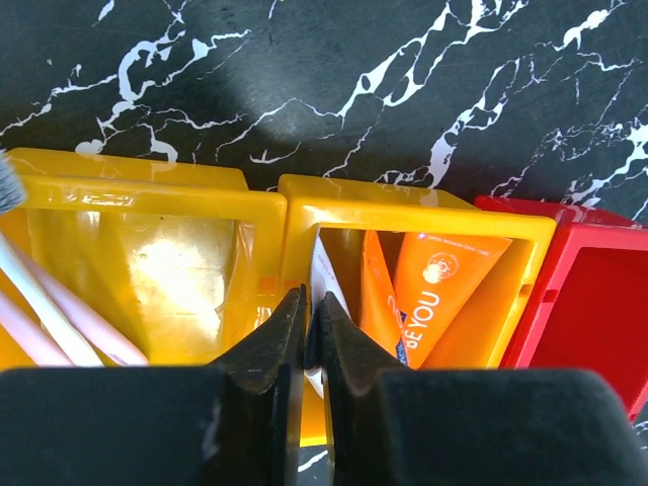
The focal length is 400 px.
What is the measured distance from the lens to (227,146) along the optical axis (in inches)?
7.87

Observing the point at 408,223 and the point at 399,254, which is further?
the point at 399,254

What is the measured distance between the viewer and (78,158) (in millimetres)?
175

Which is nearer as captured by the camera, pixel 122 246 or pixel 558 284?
pixel 558 284

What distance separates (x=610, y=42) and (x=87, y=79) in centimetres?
28.1

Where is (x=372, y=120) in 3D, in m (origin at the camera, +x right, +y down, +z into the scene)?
(0.030, -0.067, 0.212)

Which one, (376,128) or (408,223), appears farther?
(376,128)

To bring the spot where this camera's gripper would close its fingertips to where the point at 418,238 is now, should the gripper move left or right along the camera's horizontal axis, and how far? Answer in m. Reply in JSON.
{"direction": "right", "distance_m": 0.049}

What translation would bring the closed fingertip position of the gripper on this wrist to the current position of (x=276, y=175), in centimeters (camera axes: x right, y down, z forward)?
(-1.9, -5.6, 6.2)

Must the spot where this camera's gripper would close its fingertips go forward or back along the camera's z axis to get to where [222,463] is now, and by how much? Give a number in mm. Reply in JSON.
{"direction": "back", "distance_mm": 114}

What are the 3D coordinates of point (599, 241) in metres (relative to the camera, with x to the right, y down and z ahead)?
(0.125, -0.002, 0.174)

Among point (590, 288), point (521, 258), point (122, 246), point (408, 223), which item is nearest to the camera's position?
point (408, 223)

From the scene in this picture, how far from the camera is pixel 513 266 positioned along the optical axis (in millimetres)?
180

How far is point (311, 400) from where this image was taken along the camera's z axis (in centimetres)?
24.7

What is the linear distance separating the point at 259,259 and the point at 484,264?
0.107m

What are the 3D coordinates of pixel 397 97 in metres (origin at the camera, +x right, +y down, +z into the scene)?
(0.043, -0.079, 0.211)

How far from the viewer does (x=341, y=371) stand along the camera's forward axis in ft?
0.240

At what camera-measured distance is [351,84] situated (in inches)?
7.96

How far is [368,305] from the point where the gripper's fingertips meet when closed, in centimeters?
3.1

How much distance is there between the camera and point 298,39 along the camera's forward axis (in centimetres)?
18.8

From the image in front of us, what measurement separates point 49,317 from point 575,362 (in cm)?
31.6

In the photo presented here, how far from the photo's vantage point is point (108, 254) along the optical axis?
8.12 inches

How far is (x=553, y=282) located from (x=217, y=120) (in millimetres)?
175

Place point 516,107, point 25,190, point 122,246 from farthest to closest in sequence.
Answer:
1. point 516,107
2. point 122,246
3. point 25,190

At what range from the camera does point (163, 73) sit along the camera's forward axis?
180 millimetres

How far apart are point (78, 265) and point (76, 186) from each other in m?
0.103
